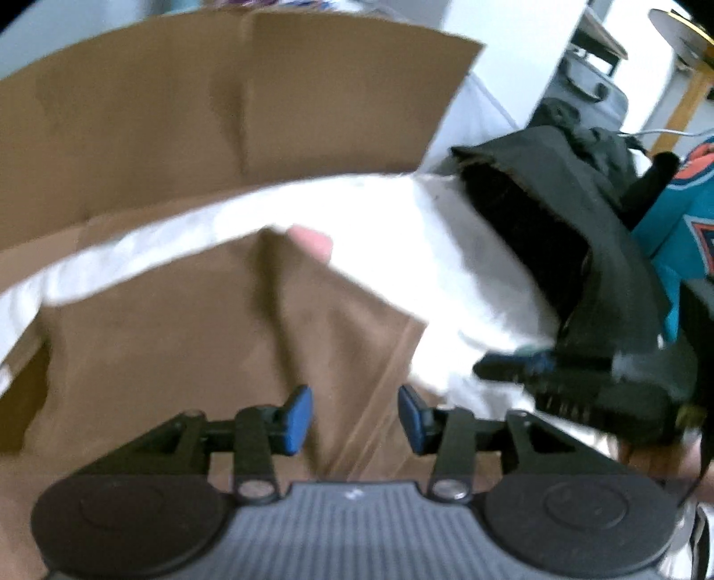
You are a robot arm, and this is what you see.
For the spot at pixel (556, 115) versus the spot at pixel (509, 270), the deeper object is the spot at pixel (556, 115).
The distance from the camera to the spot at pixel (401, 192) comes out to 338 millimeters.
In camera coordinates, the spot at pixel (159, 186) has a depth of 292 millimeters.
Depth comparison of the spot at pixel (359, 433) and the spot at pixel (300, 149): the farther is the spot at pixel (300, 149).
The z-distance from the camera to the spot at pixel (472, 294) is 274 millimeters.
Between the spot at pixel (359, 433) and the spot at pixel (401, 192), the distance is 248 millimeters.
